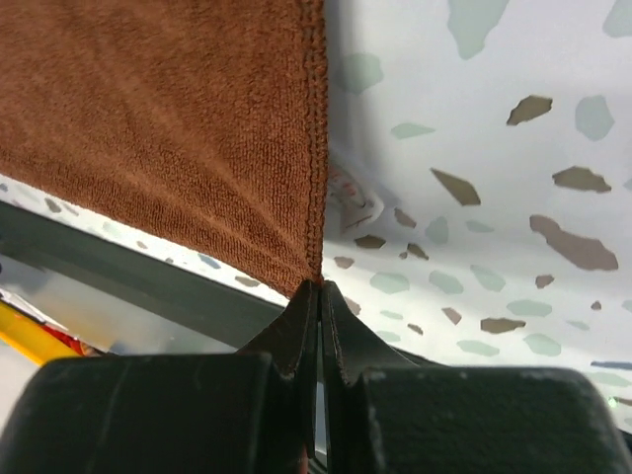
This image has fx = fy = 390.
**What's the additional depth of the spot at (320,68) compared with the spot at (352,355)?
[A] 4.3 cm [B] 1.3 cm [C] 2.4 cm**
C

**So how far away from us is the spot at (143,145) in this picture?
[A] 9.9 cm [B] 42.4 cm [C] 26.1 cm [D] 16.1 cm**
D

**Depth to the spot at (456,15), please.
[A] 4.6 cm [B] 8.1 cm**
B

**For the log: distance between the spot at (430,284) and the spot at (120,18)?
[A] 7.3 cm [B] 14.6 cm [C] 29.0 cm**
B

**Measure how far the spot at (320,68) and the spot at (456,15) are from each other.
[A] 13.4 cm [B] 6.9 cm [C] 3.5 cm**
C

